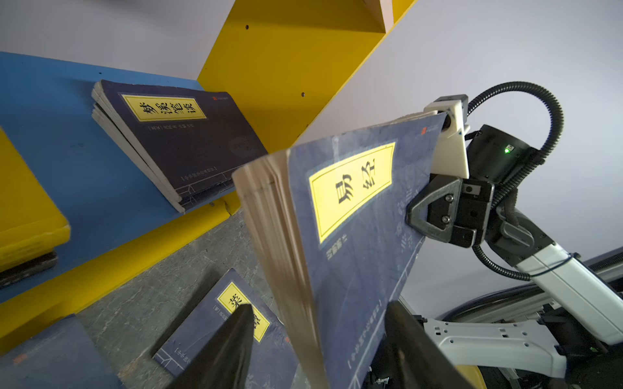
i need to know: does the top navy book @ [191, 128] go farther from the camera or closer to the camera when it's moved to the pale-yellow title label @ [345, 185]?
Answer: Closer
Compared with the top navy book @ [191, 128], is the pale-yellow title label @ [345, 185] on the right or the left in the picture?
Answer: Right
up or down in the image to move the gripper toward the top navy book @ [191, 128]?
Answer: Up
